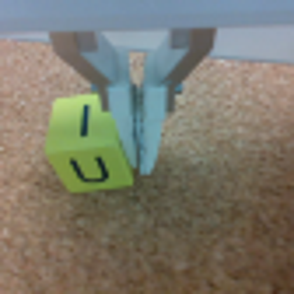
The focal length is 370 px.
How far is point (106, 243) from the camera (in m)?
0.171
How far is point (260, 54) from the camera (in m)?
0.242
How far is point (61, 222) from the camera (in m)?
0.180
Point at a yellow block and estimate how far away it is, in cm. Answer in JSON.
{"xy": [85, 148], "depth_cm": 15.6}
